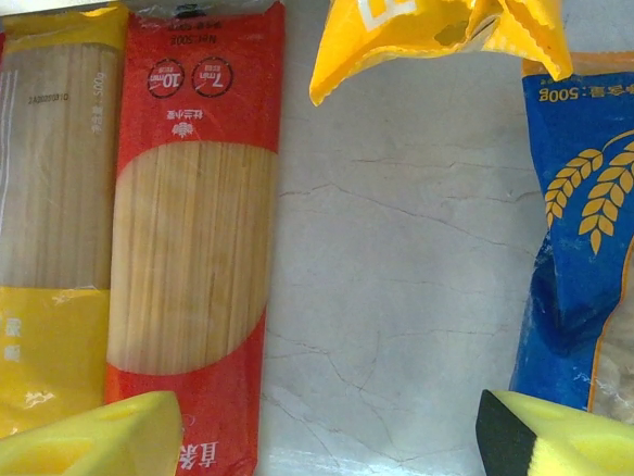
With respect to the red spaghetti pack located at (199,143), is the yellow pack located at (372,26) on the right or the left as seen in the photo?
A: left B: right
B

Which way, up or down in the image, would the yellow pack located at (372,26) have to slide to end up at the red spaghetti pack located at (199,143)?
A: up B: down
B

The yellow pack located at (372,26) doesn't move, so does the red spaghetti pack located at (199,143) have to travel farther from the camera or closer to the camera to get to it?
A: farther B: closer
B

